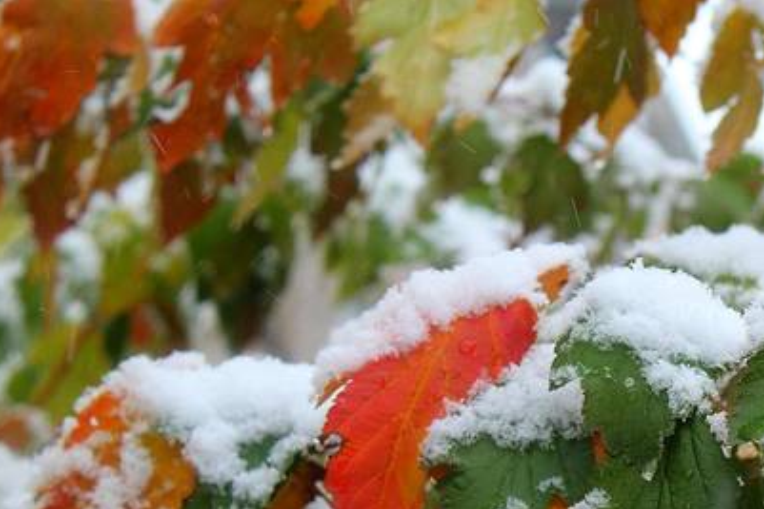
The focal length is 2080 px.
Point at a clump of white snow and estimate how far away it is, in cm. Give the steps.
Pixel: (442, 304)
Endpoints: (317, 357), (578, 246)
Size in pixels = √((578 − 317)² + (357 − 246)²) = 284 px
Real size ≈ 6.7 cm
Depth = focal length × real size / size in pixels = 2080 × 6.7 / 284 = 49.1 cm
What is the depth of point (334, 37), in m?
0.63
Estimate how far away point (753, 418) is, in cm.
43.5
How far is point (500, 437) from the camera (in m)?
0.46
